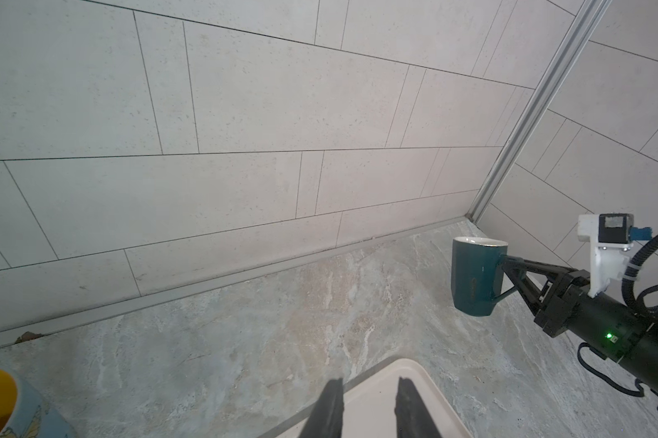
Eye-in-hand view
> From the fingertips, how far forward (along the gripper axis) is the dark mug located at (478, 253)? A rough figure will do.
The dark mug located at (478, 253) is 0.30 meters ahead.
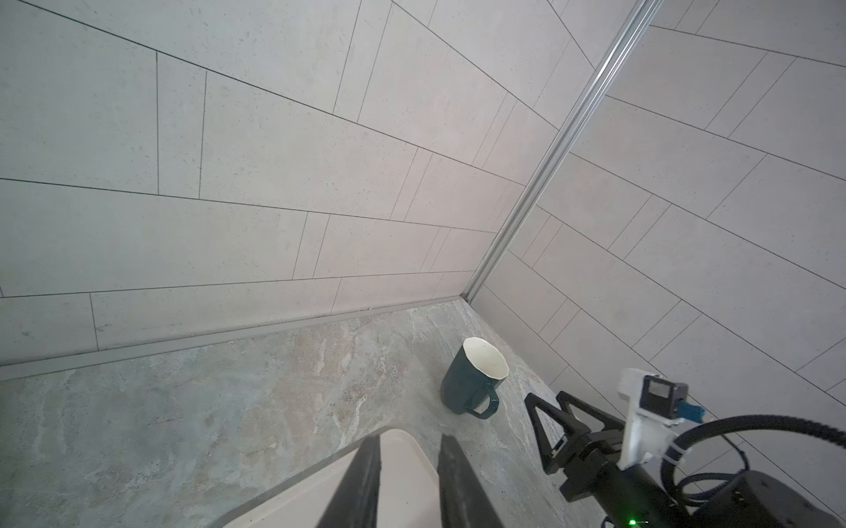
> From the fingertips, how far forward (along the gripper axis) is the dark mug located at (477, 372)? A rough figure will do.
The dark mug located at (477, 372) is 0.29 meters ahead.
